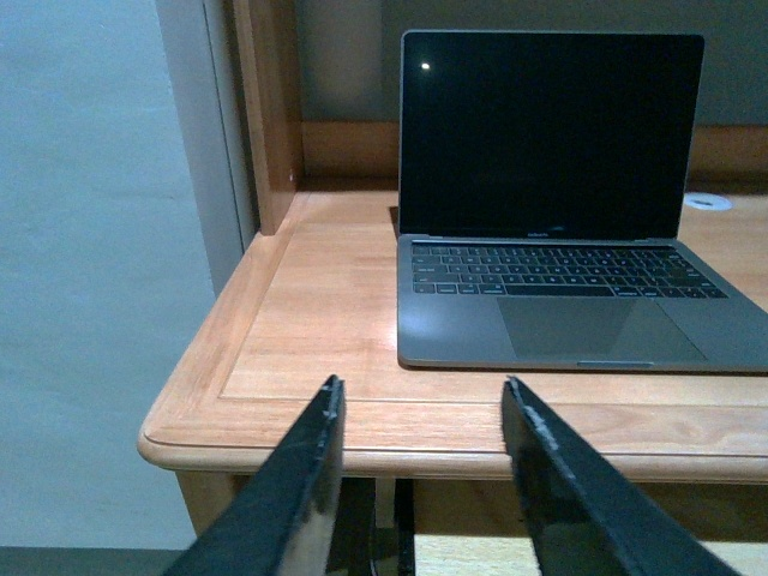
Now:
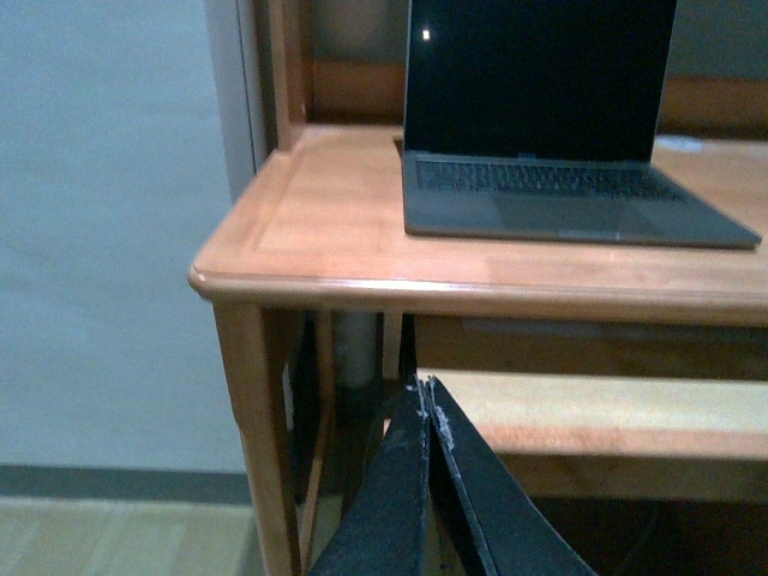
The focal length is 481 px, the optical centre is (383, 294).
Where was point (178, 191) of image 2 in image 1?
[154, 277]
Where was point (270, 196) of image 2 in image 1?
[247, 304]
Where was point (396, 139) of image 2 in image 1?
[392, 211]
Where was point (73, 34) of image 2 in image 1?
[30, 120]
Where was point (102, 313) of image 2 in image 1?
[80, 399]
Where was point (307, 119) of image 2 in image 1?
[297, 186]
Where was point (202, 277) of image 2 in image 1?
[153, 446]
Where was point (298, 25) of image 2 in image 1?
[281, 94]
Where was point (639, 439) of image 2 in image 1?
out of view
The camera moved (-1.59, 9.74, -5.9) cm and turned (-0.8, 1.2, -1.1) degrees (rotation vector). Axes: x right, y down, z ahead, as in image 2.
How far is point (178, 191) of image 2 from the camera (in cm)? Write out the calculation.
In image 1: (154, 277)
Lens distortion: small
With the camera's turn undone = (154, 277) rotated by (0.8, -1.2, 1.1) degrees = (142, 266)
Shift in y = 266 - 191 = 75 px
Pixels from centre = 266 - 294 = -28 px
Depth = (focal length * move down - pixels from centre * move ahead) / shift = (481 * 9.74 - (-28) * (-5.9)) / 75 = (4684.94 - 165.2) / 75 = 4519.74 / 75 = 60.3 cm
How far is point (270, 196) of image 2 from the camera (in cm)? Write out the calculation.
In image 1: (247, 304)
Lens distortion: small
With the camera's turn undone = (247, 304) rotated by (0.8, -1.2, 1.1) degrees = (236, 295)
Shift in y = 295 - 196 = 99 px
Pixels from centre = 295 - 294 = 1 px
Depth = (focal length * move down - pixels from centre * move ahead) / shift = (481 * 9.74 - 1 * (-5.9)) / 99 = (4684.94 - (-5.9)) / 99 = 4690.84 / 99 = 47.4 cm
